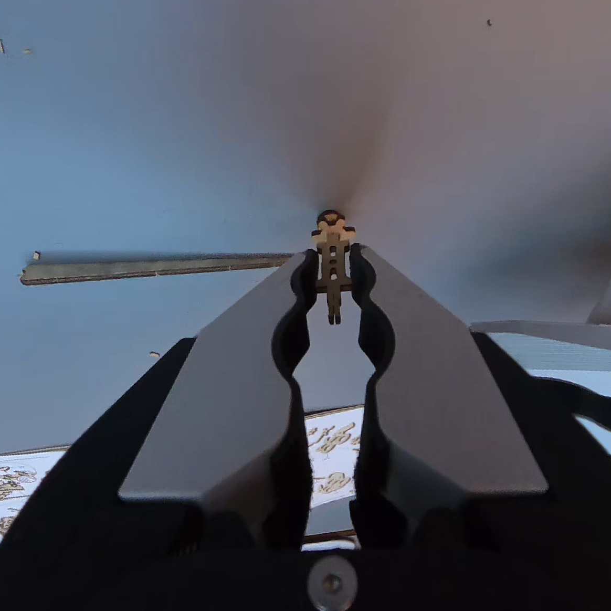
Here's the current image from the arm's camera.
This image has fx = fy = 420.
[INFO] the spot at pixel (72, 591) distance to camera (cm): 6
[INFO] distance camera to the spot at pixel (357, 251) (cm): 13
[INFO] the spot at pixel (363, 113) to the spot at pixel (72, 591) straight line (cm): 14
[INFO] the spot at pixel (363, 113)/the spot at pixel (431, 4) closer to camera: spot at pixel (431, 4)
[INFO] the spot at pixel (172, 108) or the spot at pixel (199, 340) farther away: spot at pixel (172, 108)
